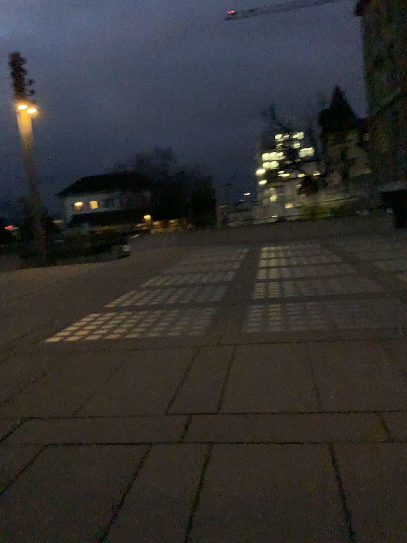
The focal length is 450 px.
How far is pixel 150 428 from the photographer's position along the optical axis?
3143 mm

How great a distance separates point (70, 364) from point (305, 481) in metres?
2.99

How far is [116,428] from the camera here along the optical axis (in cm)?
319

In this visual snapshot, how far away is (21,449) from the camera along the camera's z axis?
9.86ft

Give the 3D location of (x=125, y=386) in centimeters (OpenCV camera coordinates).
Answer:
(-68, 106, 399)

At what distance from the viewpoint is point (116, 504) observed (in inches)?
92.0

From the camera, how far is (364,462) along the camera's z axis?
253 cm

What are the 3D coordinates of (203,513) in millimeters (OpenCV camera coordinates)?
(5, 1215, 2219)

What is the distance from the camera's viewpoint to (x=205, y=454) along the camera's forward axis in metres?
2.76

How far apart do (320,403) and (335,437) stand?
493mm

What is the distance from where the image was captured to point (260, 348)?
472 cm

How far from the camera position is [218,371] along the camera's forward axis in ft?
13.6

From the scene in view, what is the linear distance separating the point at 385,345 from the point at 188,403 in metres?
2.13

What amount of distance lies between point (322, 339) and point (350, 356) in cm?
61

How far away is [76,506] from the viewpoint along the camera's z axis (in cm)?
235

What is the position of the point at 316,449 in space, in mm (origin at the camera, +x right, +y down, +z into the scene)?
(677, 1099, 2701)
